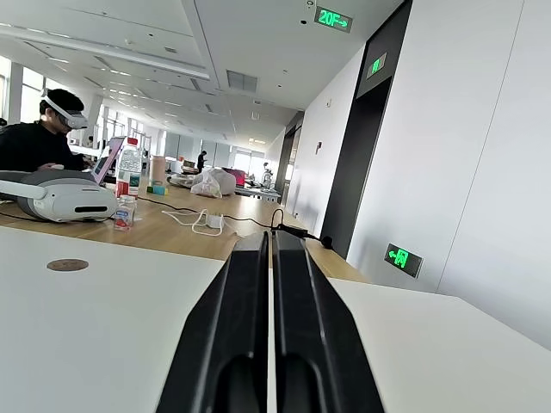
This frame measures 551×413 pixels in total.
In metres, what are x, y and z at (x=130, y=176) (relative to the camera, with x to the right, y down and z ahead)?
(-0.426, -0.132, 0.777)

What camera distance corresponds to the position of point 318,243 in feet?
2.667

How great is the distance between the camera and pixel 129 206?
0.609 meters

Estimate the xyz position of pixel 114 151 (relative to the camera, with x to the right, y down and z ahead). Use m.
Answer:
(-0.521, -0.228, 0.856)

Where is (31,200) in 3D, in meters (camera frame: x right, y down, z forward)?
(-0.501, -0.044, 0.536)

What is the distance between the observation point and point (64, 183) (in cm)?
55.6

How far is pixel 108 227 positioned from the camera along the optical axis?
1.915 feet

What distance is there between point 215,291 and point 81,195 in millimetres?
650

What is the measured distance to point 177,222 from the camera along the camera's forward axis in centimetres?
74.6

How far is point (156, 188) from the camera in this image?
1149 millimetres

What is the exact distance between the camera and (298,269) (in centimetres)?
7.0

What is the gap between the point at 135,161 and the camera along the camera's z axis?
78.1 centimetres

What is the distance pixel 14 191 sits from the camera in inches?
20.92
